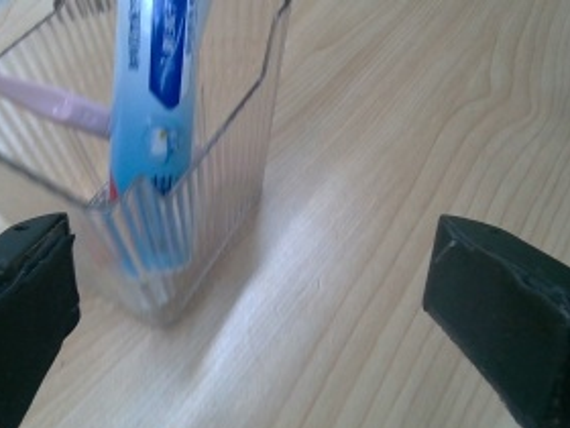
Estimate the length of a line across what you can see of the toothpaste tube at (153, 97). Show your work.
Real span ≈ 2.7 cm
Endpoints: (115, 96), (194, 100)
Apparent span = √((194 − 115)² + (100 − 96)²) = 79 px
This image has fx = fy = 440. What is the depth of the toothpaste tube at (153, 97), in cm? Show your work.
Depth = focal length × real span ÷ apparent span = 440 × 2.7 ÷ 79 = 15.0 cm
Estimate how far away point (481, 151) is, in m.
0.250
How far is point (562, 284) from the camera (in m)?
0.070
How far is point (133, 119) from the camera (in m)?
0.151
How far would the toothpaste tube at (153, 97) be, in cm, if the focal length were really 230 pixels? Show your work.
Depth = focal length × real span ÷ apparent span = 230 × 2.7 ÷ 79 = 7.9 cm
